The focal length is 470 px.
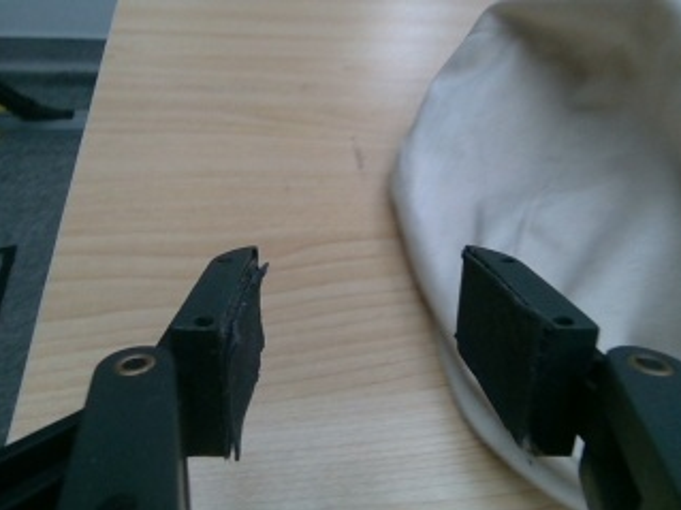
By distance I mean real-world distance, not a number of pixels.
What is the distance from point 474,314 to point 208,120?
0.219m

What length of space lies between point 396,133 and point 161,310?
176 millimetres

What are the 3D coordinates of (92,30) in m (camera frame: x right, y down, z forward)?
(-0.642, -0.582, 1.157)

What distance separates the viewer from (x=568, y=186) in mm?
201

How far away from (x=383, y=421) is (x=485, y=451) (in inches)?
1.48

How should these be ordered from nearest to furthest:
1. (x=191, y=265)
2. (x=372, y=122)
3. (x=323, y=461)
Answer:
(x=323, y=461), (x=191, y=265), (x=372, y=122)

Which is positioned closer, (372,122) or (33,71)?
(372,122)

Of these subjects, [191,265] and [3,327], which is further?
[3,327]

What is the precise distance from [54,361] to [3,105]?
1.092 metres

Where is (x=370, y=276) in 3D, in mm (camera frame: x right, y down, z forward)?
(13, 10, 210)

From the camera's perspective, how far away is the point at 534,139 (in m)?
0.226

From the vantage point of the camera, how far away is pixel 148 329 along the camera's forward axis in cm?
17.6

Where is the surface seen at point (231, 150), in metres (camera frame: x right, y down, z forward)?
(-0.060, -0.058, 0.252)

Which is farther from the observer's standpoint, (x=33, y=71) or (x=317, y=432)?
(x=33, y=71)

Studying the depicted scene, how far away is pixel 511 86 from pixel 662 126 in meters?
0.084

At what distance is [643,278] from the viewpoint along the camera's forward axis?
0.495ft

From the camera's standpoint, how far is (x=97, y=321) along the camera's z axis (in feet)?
0.578

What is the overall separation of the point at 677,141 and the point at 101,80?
29.5cm

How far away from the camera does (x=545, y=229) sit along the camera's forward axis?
0.612 feet

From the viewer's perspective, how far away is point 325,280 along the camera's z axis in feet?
0.673

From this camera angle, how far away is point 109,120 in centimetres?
25.5

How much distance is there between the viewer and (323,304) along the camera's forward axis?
197 mm

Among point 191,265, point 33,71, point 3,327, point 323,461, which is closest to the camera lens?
point 323,461
